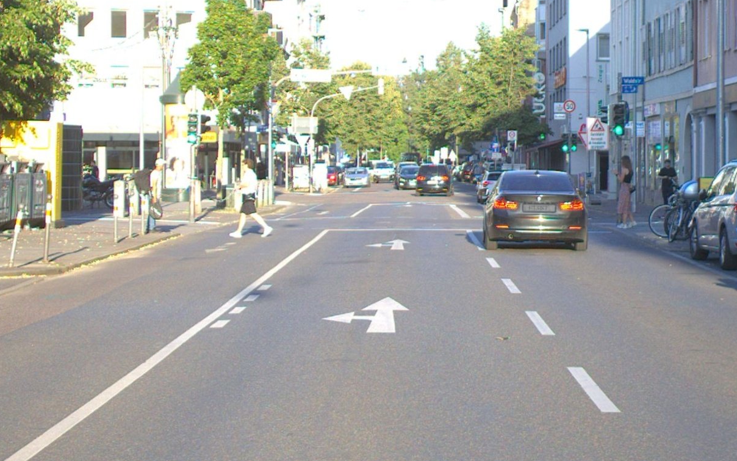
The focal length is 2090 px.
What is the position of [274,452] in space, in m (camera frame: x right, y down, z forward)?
(-0.49, 1.16, 11.03)

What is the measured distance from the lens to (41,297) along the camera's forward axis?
1028 inches

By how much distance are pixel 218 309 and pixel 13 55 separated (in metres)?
21.3

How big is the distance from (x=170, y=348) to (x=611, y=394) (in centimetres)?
488

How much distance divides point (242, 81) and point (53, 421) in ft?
199

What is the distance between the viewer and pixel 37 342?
18794 mm

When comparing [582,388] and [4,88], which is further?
[4,88]

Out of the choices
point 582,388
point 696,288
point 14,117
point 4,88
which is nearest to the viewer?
point 582,388

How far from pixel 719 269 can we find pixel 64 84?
2290cm

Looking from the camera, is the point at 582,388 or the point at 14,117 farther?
the point at 14,117

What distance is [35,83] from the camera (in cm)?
4656

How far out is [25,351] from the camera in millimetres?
17841

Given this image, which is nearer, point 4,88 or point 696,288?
point 696,288

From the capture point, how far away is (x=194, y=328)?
1972 centimetres

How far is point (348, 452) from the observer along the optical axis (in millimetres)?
11106

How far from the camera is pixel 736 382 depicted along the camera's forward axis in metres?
14.8

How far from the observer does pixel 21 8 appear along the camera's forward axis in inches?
1766

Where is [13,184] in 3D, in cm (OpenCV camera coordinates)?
(-721, -93, 4283)

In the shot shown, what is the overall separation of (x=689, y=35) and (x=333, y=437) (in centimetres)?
6393

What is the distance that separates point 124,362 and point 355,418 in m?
4.33

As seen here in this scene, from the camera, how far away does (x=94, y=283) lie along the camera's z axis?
93.5ft

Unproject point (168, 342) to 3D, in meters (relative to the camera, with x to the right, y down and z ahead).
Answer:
(-1.76, 0.97, 18.44)

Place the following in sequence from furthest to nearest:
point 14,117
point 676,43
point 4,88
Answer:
point 676,43 > point 14,117 > point 4,88
